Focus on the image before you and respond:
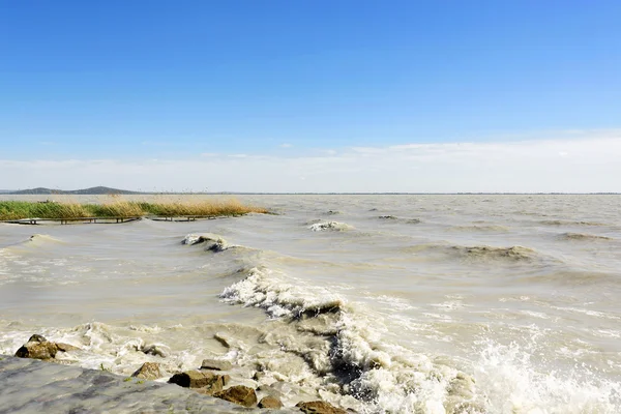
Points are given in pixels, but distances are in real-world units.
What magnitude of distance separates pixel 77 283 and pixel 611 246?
22730 millimetres

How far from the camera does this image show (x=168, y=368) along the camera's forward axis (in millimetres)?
6523

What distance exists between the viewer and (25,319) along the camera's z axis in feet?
29.9

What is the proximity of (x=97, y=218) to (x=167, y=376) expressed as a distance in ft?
110

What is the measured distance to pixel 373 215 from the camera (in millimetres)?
49375

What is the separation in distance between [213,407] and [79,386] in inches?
58.8

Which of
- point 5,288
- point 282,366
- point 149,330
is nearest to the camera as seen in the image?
point 282,366

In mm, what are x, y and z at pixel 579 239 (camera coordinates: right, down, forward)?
(14354, 1742, 24812)

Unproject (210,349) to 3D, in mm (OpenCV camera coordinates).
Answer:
(-1653, 2355, 7684)

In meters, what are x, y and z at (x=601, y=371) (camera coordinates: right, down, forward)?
(4.37, 2.46, 6.96)

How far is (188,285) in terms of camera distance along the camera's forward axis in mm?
13109

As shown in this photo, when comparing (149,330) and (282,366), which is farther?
(149,330)

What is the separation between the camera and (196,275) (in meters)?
14.5

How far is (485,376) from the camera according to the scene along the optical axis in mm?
6449

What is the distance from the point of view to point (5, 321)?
29.0 feet

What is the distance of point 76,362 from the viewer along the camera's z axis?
256 inches

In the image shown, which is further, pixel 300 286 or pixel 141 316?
pixel 300 286

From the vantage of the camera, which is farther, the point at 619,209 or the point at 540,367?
the point at 619,209

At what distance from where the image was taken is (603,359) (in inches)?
293

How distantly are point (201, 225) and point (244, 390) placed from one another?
30.5 meters

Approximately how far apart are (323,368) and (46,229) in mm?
27412

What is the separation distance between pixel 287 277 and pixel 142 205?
3149cm

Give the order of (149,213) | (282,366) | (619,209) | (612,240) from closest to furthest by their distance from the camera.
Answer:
(282,366) → (612,240) → (149,213) → (619,209)
